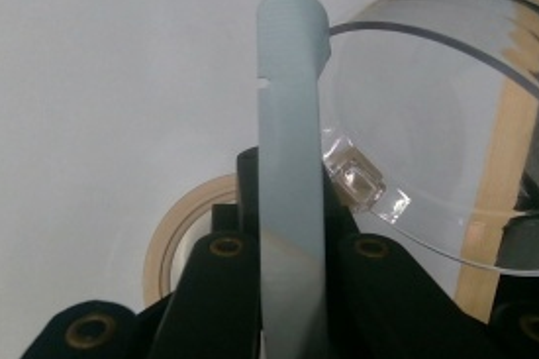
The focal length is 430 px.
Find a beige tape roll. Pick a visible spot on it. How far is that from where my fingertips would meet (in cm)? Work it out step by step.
Where the fingertips would meet: at (284, 199), depth ≈ 11.2 cm
Beige tape roll: at (216, 191), depth ≈ 15.4 cm
Forward = object depth − fingertip depth = 15.4 − 11.2 = 4.2 cm
Right of the fingertips ≈ -2.1 cm
Down from the fingertips ≈ -0.2 cm
Total distance = √(forward² + right² + down²) = √(4.2² + (-2.1)² + (-0.2)²) = 4.7 cm
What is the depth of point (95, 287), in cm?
24.2
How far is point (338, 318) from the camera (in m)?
0.074
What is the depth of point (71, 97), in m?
0.246
